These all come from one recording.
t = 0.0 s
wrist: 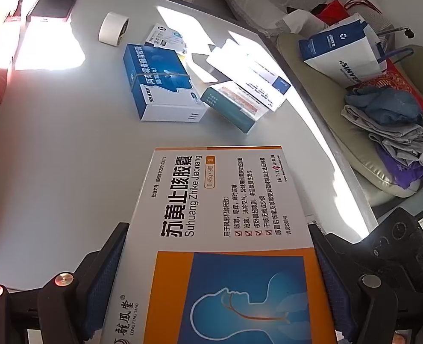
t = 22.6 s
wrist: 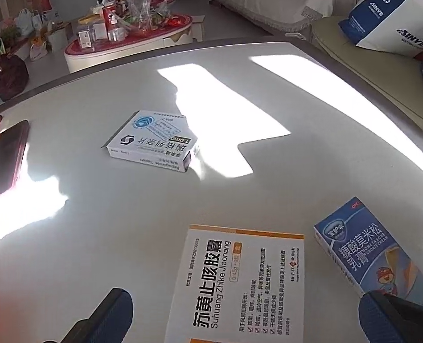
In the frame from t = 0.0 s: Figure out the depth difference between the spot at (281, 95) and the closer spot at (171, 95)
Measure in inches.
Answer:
3.3
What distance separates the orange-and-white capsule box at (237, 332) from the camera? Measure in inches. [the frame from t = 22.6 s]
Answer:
5.0
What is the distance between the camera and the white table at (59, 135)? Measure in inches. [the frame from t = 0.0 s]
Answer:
8.5
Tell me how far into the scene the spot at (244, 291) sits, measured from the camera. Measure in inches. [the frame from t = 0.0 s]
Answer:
3.1
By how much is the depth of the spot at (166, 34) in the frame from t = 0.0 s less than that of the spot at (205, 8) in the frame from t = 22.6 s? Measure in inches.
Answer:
105.2
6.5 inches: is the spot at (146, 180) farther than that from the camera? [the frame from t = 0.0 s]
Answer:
No
